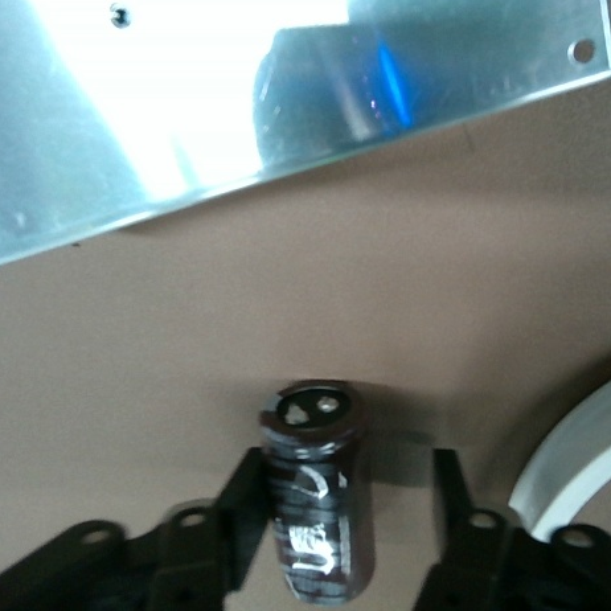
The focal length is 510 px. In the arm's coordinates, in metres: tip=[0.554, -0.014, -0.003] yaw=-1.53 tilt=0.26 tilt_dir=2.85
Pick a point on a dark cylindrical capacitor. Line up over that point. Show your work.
Dark cylindrical capacitor: pixel (316, 505)
Spot straight below the gripper: (350, 493)
Offset right in the image ≈ -0.004 m
Offset up in the image ≈ 0.018 m (measured parallel to the ground, though from here the point appears below the landing spot)
Image right, in the arm's axes = (cos(yaw), sin(yaw)) = (cos(-1.53), sin(-1.53)) = (0.041, -0.999)
Image up, in the arm's axes = (-sin(yaw), cos(yaw)) = (0.999, 0.041)
Move = offset right × image right + offset up × image up = -0.004 × (0.041, -0.999) + 0.018 × (0.999, 0.041) = (0.018, 0.005) m
New position = tip + move = (0.554, -0.014) + (0.018, 0.005) = (0.572, -0.009) m
Distance to move = √(0.018² + 0.005²) = 0.019 m
Lined up to begin with (within 0.02 m)? 0.019 < 0.02, so yes
